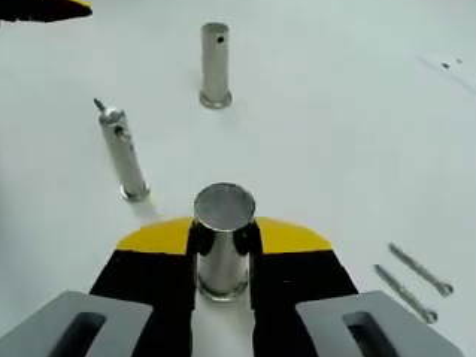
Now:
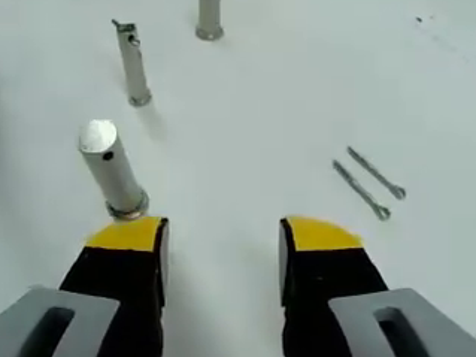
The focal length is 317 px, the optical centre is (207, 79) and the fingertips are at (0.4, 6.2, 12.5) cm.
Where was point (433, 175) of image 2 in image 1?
[471, 255]
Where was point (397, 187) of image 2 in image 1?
[443, 284]
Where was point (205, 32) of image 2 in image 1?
[211, 99]
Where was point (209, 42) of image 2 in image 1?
[216, 111]
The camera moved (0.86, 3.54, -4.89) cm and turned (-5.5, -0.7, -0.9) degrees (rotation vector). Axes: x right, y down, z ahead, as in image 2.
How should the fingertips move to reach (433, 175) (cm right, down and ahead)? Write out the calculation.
Match in image 1: (471, 255)
Lens distortion: too large to triangulate
Estimated depth ≈ 17.2 cm
Right of the camera ≈ 15.7 cm
Down from the camera ≈ 6.6 cm
Offset = (right, down, depth) - fingertips = (15.7, 6.6, 17.2) - (0.4, 6.2, 12.5) = (15.3, 0.4, 4.7) cm
Between the fingers? no
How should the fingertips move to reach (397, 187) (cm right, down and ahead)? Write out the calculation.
Match in image 1: (443, 284)
Lens distortion: too large to triangulate
Estimated depth ≈ 16.8 cm
Right of the camera ≈ 12.1 cm
Down from the camera ≈ 6.9 cm
Offset = (right, down, depth) - fingertips = (12.1, 6.9, 16.8) - (0.4, 6.2, 12.5) = (11.7, 0.7, 4.3) cm
Between the fingers? no
